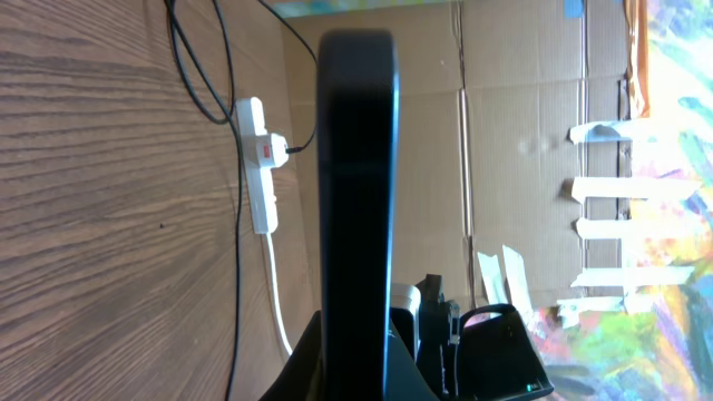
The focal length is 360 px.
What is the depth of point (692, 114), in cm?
92.2
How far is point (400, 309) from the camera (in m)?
0.19
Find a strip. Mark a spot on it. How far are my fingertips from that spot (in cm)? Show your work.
Where the fingertips would meet: at (353, 329), depth ≈ 9.5 cm
Strip: at (672, 274), depth ≈ 98.8 cm
Forward = object depth − fingertip depth = 98.8 − 9.5 = 89.3 cm
Right of the fingertips ≈ 87.0 cm
Down from the fingertips ≈ 16.8 cm
Distance = √(forward² + right² + down²) = √(89.3² + 87.0² + 16.8²) = 125.8 cm
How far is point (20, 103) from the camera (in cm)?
19.1
